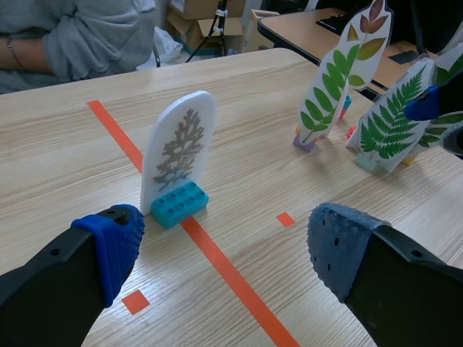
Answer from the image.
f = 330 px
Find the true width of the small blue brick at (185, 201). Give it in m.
0.037 m.
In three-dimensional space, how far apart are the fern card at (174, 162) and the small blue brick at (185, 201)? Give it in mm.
56 mm.
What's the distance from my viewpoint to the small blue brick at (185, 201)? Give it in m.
0.388 m.
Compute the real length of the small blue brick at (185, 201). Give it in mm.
67 mm.
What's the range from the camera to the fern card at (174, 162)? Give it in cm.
35.1 cm.
